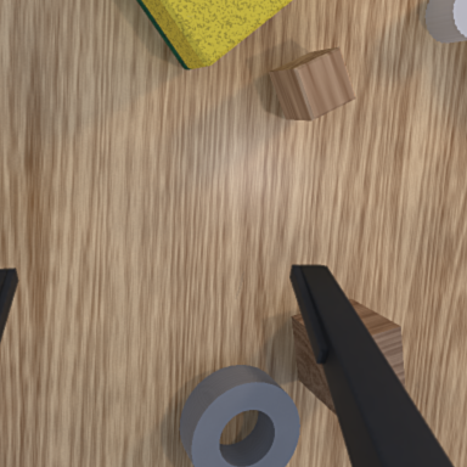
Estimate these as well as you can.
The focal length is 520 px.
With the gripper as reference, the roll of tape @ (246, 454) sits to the right.
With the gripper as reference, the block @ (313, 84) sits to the right.
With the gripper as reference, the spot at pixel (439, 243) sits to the right.
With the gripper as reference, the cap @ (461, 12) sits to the right.
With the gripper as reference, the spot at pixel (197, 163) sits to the right.
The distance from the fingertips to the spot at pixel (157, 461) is 21 centimetres.
